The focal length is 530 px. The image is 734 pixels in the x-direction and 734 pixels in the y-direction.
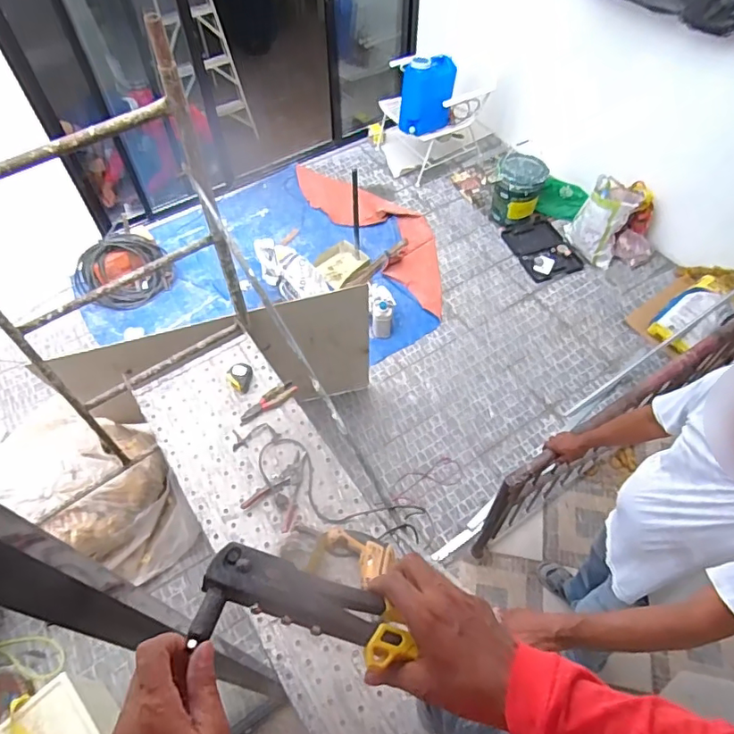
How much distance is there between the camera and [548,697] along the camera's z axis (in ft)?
1.201

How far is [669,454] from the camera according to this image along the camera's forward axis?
1.220 m

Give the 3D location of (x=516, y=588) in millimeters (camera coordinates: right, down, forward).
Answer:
(631, 936, 2246)

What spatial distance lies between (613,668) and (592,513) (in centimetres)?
59.8

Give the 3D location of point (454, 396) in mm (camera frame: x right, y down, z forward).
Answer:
(458, 158, 2803)

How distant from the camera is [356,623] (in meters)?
0.437

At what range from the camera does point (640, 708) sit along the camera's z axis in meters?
0.359

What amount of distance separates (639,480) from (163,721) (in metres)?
1.222

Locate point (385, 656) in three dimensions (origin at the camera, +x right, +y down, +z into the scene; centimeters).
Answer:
(1.5, 23.2, 42.7)

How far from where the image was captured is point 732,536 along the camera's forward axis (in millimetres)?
1015

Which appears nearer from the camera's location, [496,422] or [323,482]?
[323,482]

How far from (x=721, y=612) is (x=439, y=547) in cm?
151.5

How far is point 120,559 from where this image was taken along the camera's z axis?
2.189m

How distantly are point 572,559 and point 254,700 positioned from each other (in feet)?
4.695

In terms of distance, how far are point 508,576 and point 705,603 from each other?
56.92 inches

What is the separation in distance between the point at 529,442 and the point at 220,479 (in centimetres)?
163.5

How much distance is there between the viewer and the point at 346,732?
3.989 ft

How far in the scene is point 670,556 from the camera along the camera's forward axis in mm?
1164

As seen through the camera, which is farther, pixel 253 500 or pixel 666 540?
pixel 253 500

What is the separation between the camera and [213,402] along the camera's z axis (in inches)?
68.47

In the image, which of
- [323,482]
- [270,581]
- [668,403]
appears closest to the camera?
[270,581]

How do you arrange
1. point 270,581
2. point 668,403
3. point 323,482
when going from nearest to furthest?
point 270,581 → point 668,403 → point 323,482
